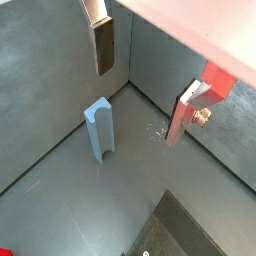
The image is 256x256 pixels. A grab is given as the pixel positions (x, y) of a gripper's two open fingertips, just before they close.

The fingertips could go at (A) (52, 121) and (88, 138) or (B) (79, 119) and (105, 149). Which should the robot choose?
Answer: B

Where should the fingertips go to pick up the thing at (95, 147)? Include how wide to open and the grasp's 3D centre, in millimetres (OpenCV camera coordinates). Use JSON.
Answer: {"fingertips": [[77, 125], [123, 120]], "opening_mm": 78, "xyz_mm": [-42, -8, 267]}

